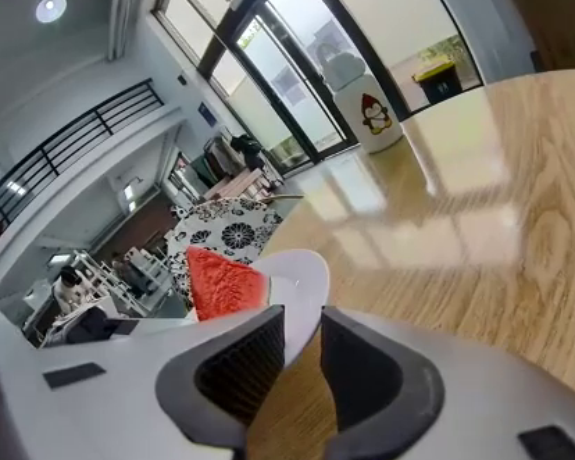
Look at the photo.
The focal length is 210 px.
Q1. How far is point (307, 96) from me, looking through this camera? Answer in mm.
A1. approximately 2527 millimeters

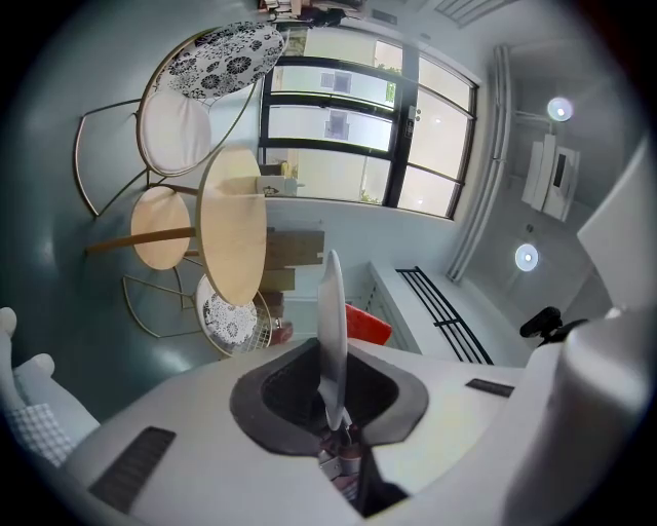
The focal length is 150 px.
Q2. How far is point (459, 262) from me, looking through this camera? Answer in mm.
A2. approximately 3074 millimeters

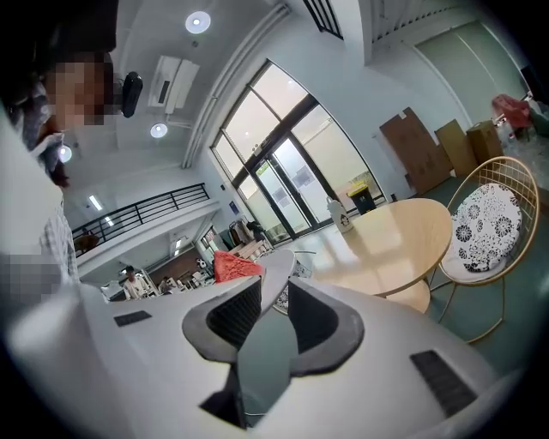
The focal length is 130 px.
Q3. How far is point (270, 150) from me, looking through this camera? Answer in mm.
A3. approximately 3076 millimeters

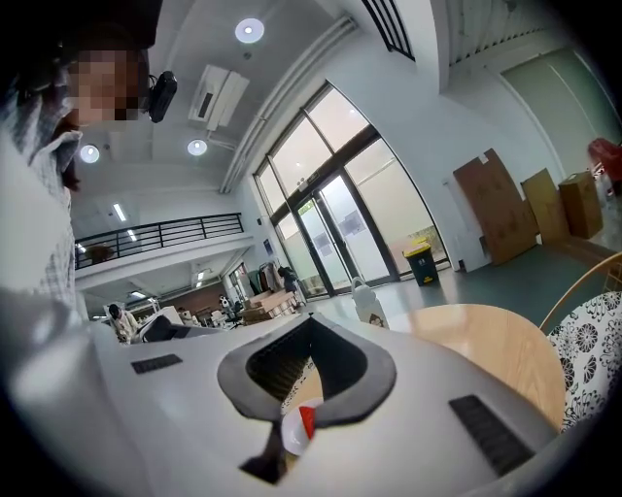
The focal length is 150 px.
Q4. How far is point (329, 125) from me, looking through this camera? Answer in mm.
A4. approximately 2518 millimeters

